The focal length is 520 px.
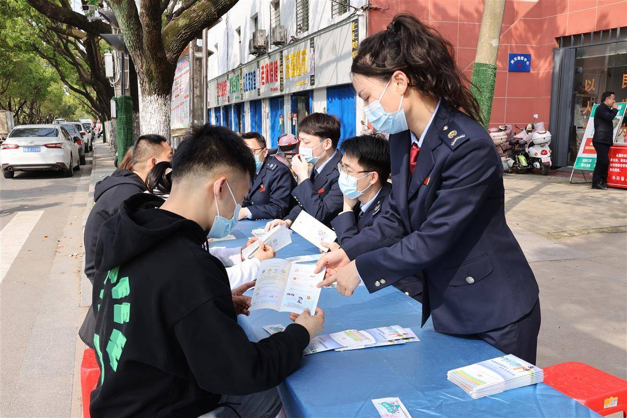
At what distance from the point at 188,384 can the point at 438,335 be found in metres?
0.99

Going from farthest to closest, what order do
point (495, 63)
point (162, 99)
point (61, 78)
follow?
point (61, 78) → point (162, 99) → point (495, 63)

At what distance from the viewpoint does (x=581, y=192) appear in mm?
9750

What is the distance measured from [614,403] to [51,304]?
4.91 m

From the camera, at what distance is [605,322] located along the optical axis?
4336 millimetres

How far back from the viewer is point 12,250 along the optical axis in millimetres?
7195

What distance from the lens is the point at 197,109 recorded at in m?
6.73

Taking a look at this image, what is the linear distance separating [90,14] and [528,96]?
37.6 ft

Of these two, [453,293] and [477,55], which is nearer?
[453,293]

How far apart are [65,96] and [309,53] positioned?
66.6 meters

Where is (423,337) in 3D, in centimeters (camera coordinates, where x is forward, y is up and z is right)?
(206, -51, 44)

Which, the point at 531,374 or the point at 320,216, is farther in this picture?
the point at 320,216

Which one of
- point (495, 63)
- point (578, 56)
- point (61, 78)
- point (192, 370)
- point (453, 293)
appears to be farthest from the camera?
point (61, 78)

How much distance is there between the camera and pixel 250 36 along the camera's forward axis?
65.0ft

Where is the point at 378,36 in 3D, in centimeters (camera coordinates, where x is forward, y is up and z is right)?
(203, 68, 26)

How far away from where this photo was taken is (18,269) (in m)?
6.36

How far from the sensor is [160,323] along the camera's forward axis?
4.91ft

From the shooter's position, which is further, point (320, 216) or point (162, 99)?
point (162, 99)

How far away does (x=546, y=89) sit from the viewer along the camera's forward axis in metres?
12.7

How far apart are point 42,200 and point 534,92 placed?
11885 mm

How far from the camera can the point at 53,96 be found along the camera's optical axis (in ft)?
195

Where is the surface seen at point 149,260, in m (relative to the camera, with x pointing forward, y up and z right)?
(1.54, -0.16, -0.49)

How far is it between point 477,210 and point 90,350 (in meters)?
2.00
